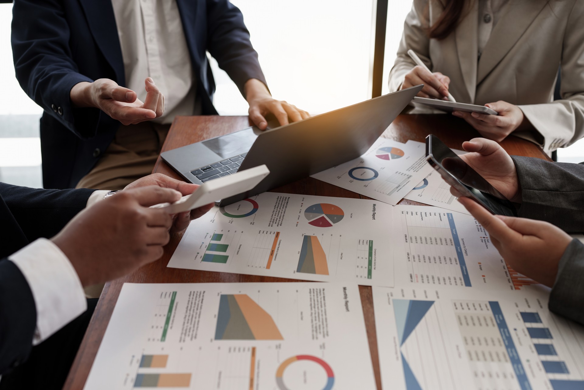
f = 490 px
Input: How far is it from the shirt cuff at (51, 286) over to the white tablet at (217, 189)? In centimeters, please. Number only.
Output: 18.0
Input: Guess how far the white tablet at (217, 189) is from the lens. In centimeters, please. Number only.
Output: 49.1
Input: Do you think the shirt cuff at (51, 286) or the black smartphone at (465, 178) is closer to the camera?
Output: shirt cuff
